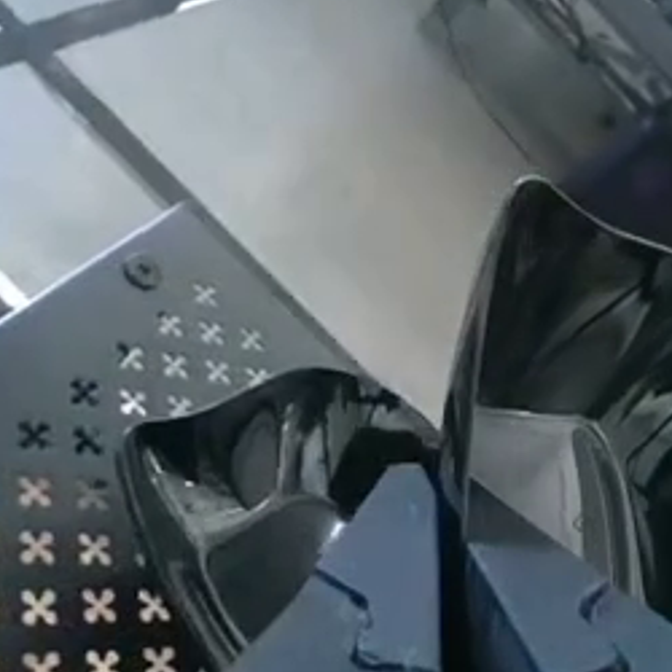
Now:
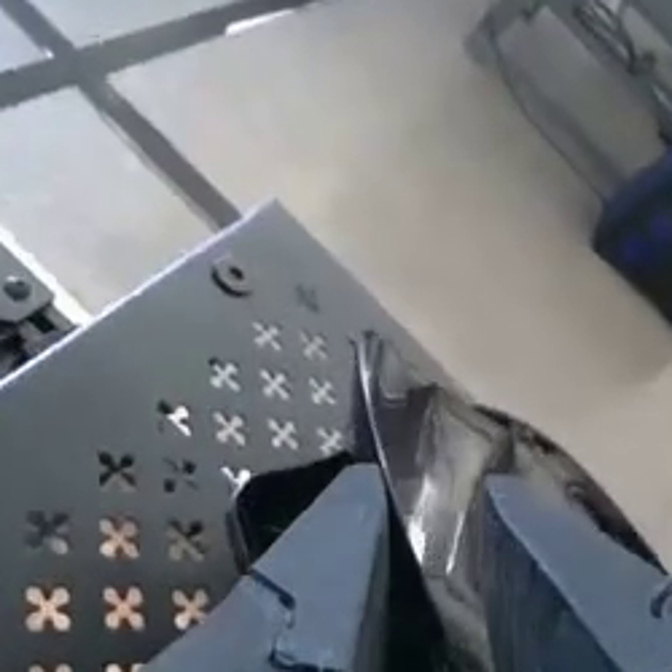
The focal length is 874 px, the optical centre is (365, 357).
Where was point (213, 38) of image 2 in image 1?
[165, 16]
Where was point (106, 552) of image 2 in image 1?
[23, 502]
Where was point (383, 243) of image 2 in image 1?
[333, 224]
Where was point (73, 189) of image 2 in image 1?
[22, 166]
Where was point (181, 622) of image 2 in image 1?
[86, 559]
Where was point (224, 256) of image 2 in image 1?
[134, 254]
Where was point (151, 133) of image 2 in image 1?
[101, 110]
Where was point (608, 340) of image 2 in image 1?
hidden
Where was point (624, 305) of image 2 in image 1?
hidden
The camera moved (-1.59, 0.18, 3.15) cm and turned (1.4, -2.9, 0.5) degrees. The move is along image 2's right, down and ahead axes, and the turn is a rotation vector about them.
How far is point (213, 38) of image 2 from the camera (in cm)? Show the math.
Match in image 1: (165, 16)
Lens distortion: small
Corrected for the turn = (165, 16) rotated by (-1.4, 2.9, -0.5) degrees = (210, 45)
Shift in y = 45 - 38 = 7 px, too small to triangulate
Depth by eye: about 200.6 cm
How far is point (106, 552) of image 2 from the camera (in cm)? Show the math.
Match in image 1: (23, 502)
Lens distortion: small
Corrected for the turn = (23, 502) rotated by (-1.4, 2.9, -0.5) degrees = (73, 524)
Shift in x = 73 - 106 = -33 px
Pixels from centre = 73 - 365 = -292 px
Depth = (focal length * move right - pixels from centre * move ahead) / shift = (874 * (-1.59) - (-292) * 3.15) / (-33) = (-1389.66 - (-919.8)) / (-33) = -469.86 / (-33) = 14.2 cm
